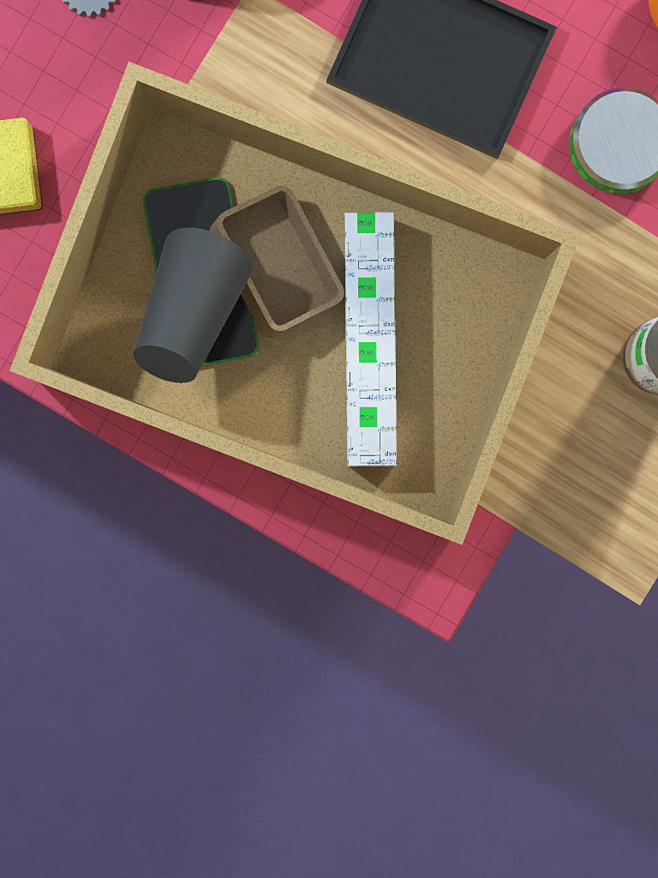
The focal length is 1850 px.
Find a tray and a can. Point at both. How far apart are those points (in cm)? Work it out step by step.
Tray: at (280, 261), depth ≈ 155.2 cm
Can: at (617, 141), depth ≈ 153.3 cm
Gap across the image ≈ 29.7 cm
Depth gap = 155.2 - 153.3 = 1.9 cm
Distance = √(gap across the image² + depth gap²) = √(29.7² + 1.9²) = 29.8 cm
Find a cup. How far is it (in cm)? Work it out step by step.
Location: (189, 302)
Edge pixels: (150, 373), (219, 234)
Apparent size = √((219 - 150)² + (373 - 234)²) = 155 px
Real size ≈ 12.3 cm
Distance from the camera = focal length · real size / apparent size = 1850 · 12.3 / 155 = 146.8 cm
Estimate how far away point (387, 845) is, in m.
2.31
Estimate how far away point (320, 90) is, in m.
1.57
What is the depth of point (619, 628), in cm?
231.0
